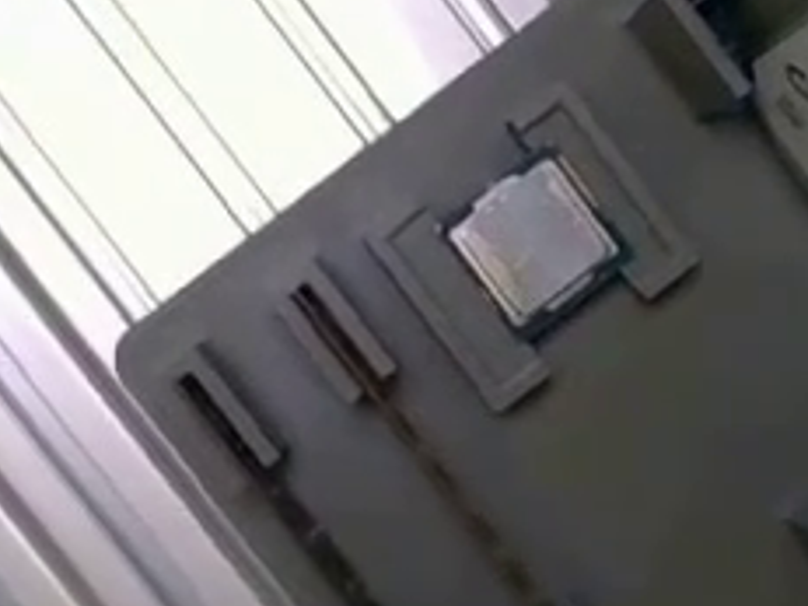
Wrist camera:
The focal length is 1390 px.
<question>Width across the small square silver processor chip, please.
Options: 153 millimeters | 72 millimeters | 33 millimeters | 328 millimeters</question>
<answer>33 millimeters</answer>
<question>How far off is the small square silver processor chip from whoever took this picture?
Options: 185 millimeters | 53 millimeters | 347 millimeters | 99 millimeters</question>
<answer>347 millimeters</answer>
